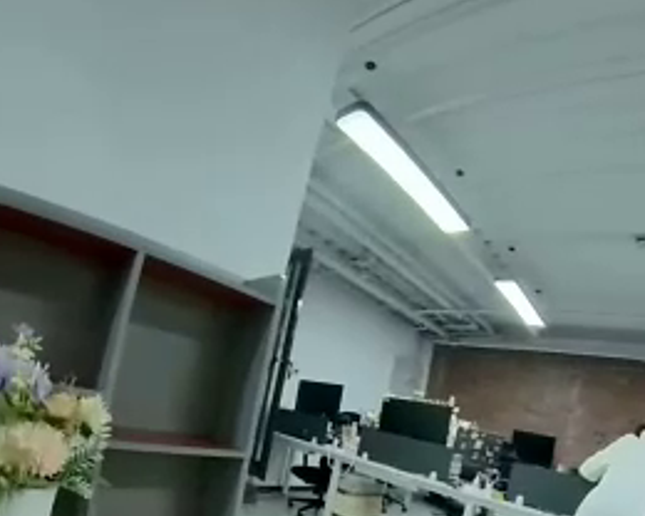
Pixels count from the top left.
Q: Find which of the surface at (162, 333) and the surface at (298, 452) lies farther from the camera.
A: surface at (298, 452)
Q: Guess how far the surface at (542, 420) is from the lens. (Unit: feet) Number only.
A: 13.2
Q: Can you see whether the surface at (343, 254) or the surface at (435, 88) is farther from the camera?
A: surface at (343, 254)
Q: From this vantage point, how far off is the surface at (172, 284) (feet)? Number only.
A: 2.1
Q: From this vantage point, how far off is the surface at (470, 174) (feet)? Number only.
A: 8.9
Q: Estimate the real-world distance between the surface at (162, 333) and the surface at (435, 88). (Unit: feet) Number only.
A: 6.8
